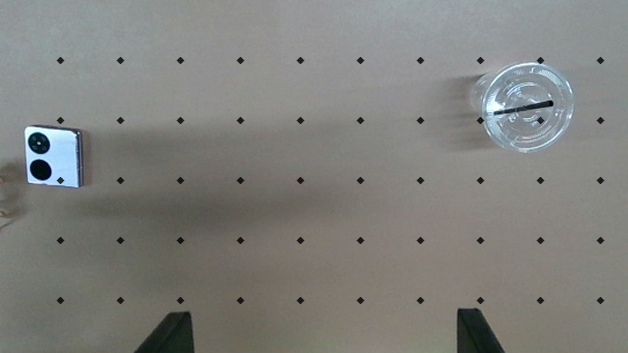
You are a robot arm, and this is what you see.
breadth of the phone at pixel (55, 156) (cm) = 8
